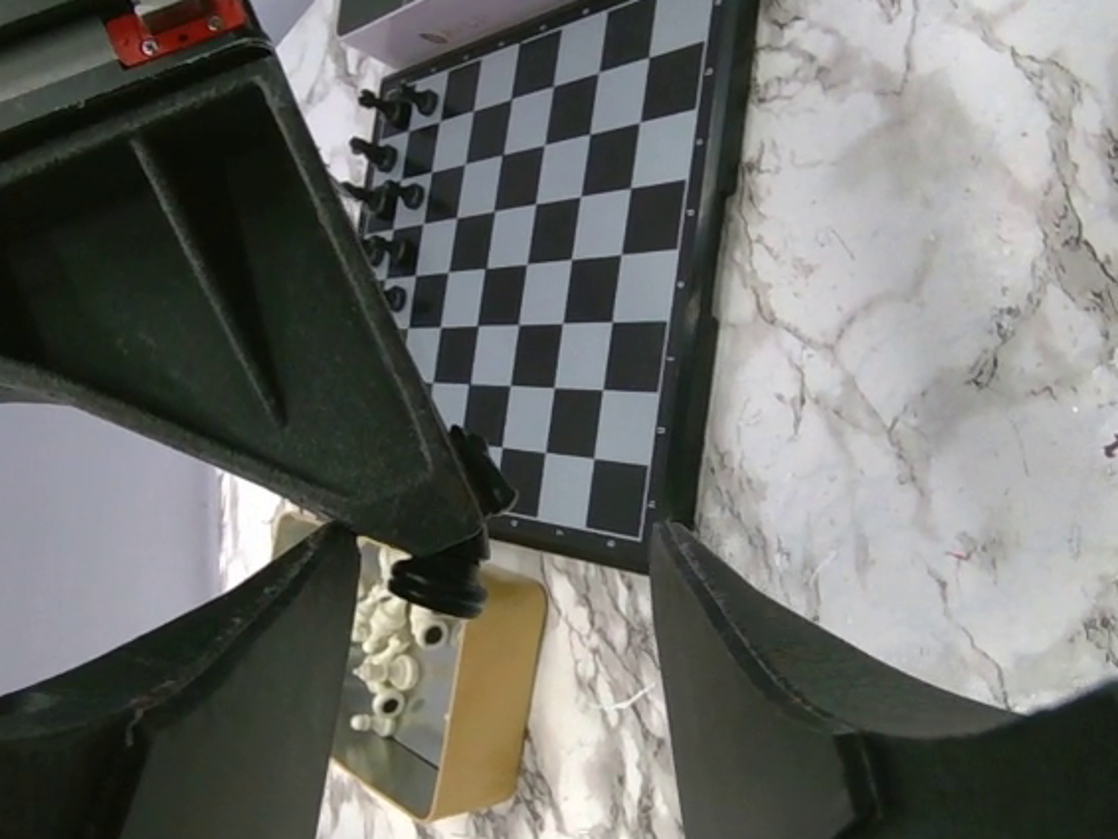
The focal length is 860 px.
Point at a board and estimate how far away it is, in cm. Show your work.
Location: (568, 157)
Endpoints: (502, 539), (570, 5)
Size in the image = sqrt((570 - 502)**2 + (539 - 5)**2) = 538 px
Actual size ~ 27.8 cm
Depth = focal length * actual size / size in the image = 860 * 27.8 / 538 = 44.4 cm
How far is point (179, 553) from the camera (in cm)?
68.7
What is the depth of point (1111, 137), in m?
0.275
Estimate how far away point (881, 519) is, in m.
0.313
